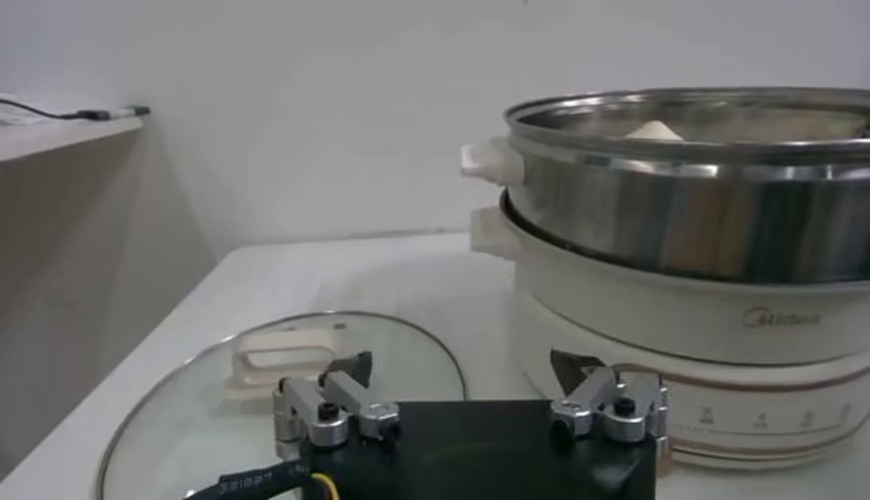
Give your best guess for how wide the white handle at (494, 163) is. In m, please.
My estimate is 0.046 metres.

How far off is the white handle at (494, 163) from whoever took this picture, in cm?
Roughly 32.1 centimetres.

